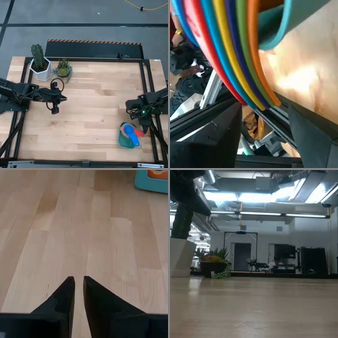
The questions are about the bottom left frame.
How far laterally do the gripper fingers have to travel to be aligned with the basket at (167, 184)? right: 23.4 cm
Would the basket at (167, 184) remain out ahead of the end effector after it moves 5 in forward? yes
